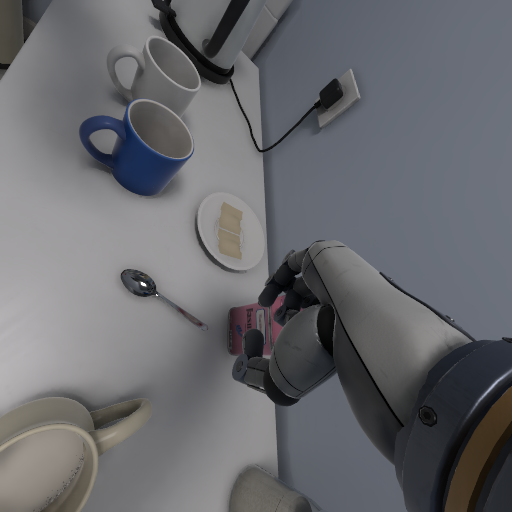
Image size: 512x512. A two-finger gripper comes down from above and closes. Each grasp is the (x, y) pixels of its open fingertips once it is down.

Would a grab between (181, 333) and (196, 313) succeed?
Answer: No

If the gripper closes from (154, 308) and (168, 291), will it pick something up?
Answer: Yes

